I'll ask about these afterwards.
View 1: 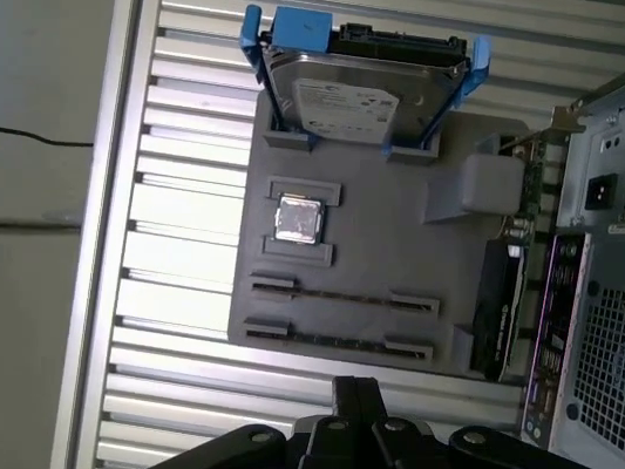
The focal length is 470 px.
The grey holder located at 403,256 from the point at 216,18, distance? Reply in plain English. The distance separating the grey holder located at 403,256 and the point at 216,18 is roughly 24.5 cm.
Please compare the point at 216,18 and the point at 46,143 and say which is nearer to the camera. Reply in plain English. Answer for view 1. When the point at 216,18 and the point at 46,143 are compared by distance to the camera, the closer is the point at 216,18.
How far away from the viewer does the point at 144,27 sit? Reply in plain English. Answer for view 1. From the lens, the point at 144,27 is about 38.2 cm away.
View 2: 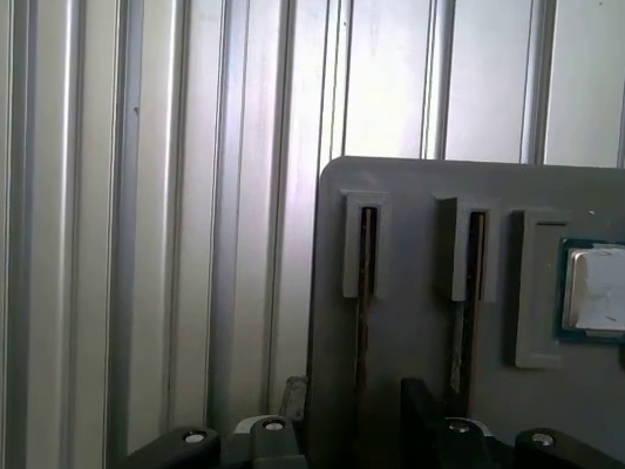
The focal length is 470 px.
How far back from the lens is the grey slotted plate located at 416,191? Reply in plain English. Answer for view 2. The photo places the grey slotted plate located at 416,191 at a depth of 17.1 cm.
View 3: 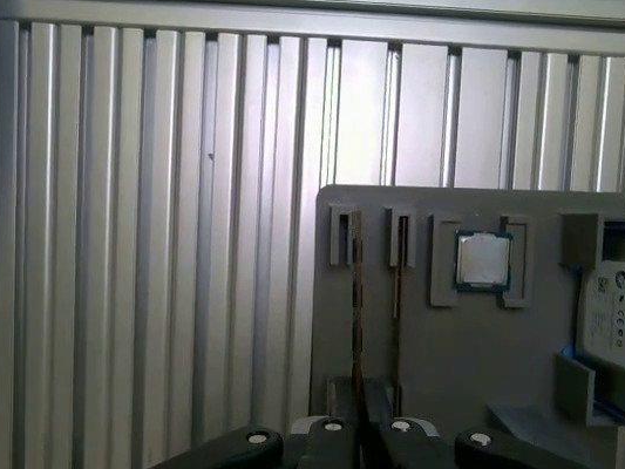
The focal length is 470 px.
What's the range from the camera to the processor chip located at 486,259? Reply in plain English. From the viewpoint of this photo, the processor chip located at 486,259 is 28.4 cm away.
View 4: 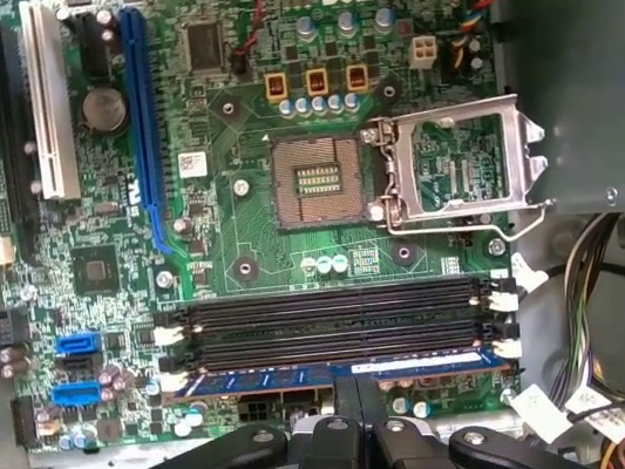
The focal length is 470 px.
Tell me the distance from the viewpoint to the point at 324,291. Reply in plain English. The distance from the camera to the point at 324,291 is 21.4 cm.
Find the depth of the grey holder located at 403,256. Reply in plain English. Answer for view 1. From where the picture was taken, the grey holder located at 403,256 is about 36.3 cm away.
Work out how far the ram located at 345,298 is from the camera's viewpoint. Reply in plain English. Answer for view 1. The ram located at 345,298 is at a depth of 36.1 cm.
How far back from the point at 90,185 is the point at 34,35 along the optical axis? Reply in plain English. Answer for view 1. Taking the point at 90,185 as the reference, the point at 34,35 is farther away by 85.7 cm.
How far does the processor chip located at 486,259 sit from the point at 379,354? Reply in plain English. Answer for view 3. A straight line from the point at 379,354 to the processor chip located at 486,259 would be 9.1 cm long.
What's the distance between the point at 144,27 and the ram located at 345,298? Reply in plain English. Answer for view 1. The distance separating the point at 144,27 and the ram located at 345,298 is roughly 27.2 cm.
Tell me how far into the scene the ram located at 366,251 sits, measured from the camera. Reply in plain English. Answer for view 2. The ram located at 366,251 has a depth from the camera of 16.1 cm.
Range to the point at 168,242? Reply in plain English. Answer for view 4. In camera coordinates, the point at 168,242 has a depth of 22.2 cm.
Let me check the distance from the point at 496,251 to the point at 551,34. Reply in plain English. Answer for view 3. A straight line from the point at 496,251 to the point at 551,34 would be 14.7 cm long.
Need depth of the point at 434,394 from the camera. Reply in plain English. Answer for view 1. The camera sees the point at 434,394 at a depth of 36.6 cm.
